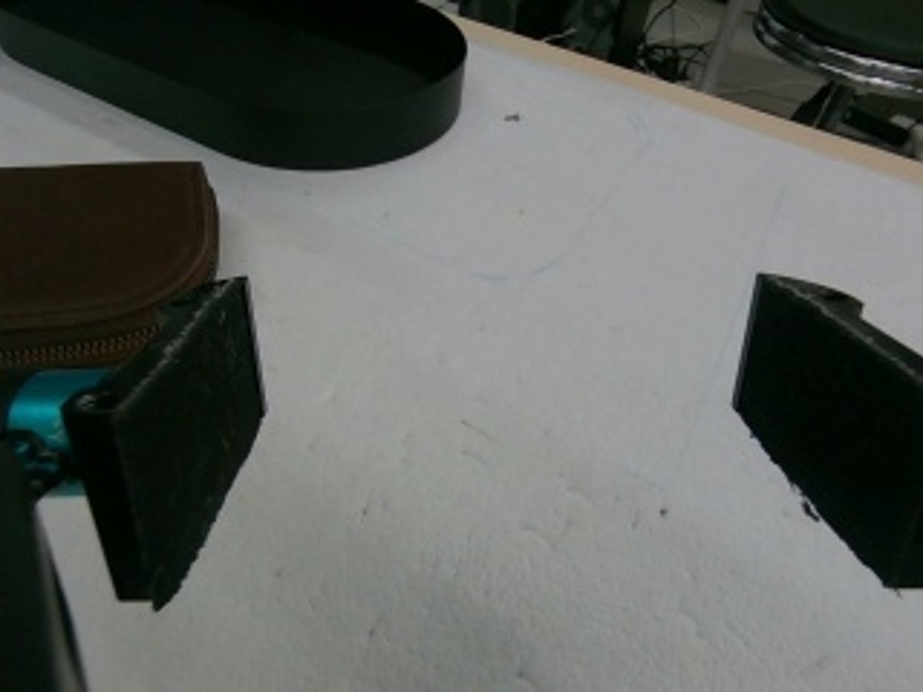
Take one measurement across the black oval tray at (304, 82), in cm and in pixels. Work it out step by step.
Real size ~ 20.3 cm
Edge pixels: (70, 85), (460, 85)
Size in the image = 460 - 70 = 390 px
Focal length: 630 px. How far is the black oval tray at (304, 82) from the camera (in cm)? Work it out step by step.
Depth = focal length * real size / size in the image = 630 * 20.3 / 390 = 32.8 cm
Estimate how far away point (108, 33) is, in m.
0.372
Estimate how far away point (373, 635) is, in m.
0.153
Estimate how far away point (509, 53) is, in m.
0.397
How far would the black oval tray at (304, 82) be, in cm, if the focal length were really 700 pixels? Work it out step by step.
Depth = focal length * real size / size in the image = 700 * 20.3 / 390 = 36.4 cm
